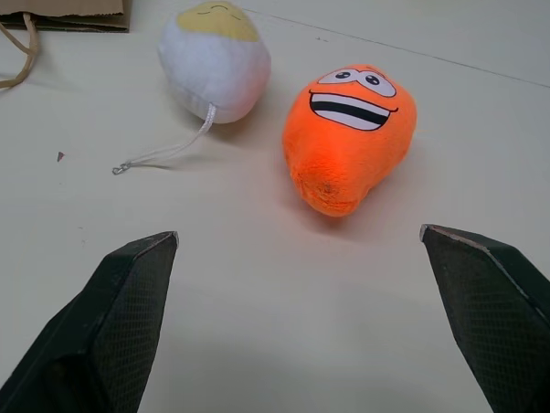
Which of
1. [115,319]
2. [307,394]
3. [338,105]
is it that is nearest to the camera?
[115,319]

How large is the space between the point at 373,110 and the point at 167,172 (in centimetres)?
10.6

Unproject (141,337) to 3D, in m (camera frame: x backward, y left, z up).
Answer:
(-0.075, 0.028, -0.027)

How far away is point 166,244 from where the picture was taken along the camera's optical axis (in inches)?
3.74

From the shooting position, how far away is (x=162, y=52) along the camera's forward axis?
0.622 feet

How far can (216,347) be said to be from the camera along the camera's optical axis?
0.367 ft

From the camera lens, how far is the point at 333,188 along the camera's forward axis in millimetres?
153

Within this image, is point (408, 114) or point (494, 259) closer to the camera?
point (494, 259)

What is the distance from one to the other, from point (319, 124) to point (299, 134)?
1.1cm

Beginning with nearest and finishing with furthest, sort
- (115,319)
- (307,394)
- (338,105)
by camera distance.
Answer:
1. (115,319)
2. (307,394)
3. (338,105)

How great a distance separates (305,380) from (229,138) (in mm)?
136

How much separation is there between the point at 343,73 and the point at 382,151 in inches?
1.95

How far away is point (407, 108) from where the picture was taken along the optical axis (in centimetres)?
18.1

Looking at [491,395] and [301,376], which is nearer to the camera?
[491,395]

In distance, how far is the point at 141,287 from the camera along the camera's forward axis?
0.246 ft

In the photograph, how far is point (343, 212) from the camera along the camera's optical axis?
0.532 ft

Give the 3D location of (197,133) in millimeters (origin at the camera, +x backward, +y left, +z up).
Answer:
(-191, 41, 39)

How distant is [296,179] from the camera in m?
0.166

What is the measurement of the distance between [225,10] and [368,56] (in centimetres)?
15.0

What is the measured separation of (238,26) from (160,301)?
157mm

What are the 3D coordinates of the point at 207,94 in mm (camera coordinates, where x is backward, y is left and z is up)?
(-179, 34, 56)

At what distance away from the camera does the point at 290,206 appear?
0.608 feet

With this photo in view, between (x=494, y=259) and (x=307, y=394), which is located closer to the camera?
(x=494, y=259)
